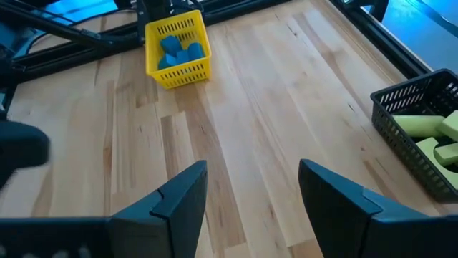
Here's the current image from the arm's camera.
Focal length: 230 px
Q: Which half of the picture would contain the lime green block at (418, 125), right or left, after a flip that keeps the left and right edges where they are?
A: Right
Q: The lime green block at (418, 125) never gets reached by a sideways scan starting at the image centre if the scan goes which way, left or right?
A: Left
